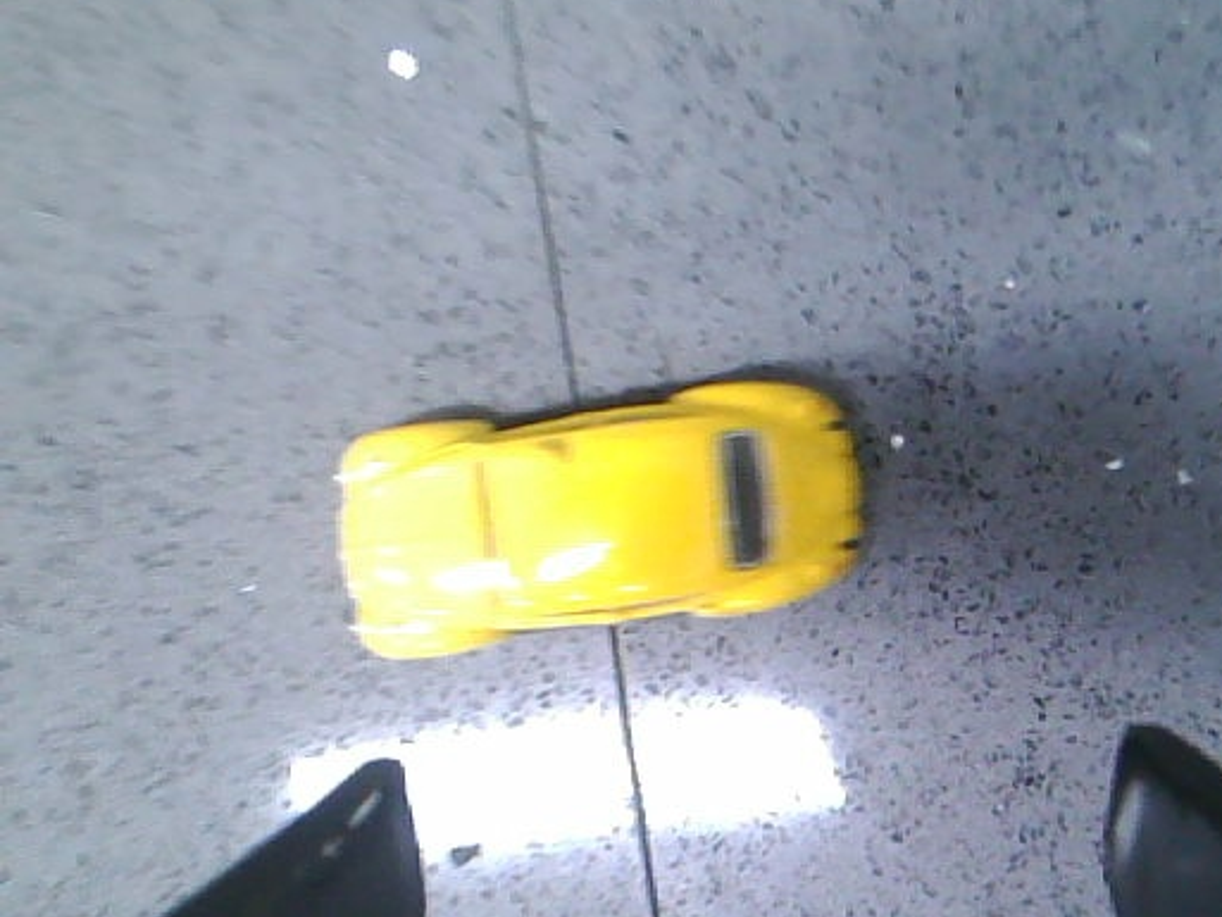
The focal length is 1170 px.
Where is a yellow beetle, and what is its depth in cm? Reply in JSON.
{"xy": [711, 501], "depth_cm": 22.6}
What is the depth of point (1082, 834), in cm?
24.8
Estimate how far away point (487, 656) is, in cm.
25.7
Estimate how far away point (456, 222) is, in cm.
25.5
